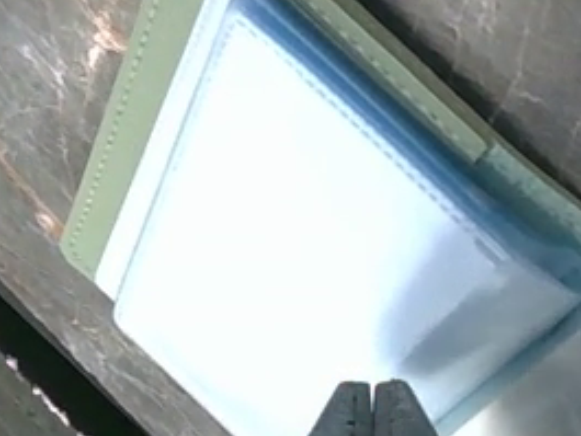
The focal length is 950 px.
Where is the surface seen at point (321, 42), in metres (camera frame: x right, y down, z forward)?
(0.005, -0.025, 0.140)

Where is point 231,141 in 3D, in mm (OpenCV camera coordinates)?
(-9, -12, 158)

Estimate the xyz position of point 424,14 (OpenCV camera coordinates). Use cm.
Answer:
(1.8, -2.7, 13.0)

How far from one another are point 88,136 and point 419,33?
0.296ft

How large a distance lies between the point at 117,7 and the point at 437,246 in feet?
0.244

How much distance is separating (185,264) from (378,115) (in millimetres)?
61

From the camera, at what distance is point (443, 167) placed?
135 millimetres

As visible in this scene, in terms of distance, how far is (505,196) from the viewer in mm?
132

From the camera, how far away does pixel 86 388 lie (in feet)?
0.929

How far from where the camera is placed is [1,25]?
199 mm

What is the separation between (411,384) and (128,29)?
3.13 inches

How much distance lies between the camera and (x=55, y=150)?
210 mm

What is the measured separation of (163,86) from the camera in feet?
0.553

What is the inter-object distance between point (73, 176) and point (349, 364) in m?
0.083

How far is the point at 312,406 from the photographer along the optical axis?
0.577 ft

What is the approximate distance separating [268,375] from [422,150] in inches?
2.55

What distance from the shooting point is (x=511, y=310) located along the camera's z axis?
133mm

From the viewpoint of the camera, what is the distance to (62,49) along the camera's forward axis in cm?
18.9
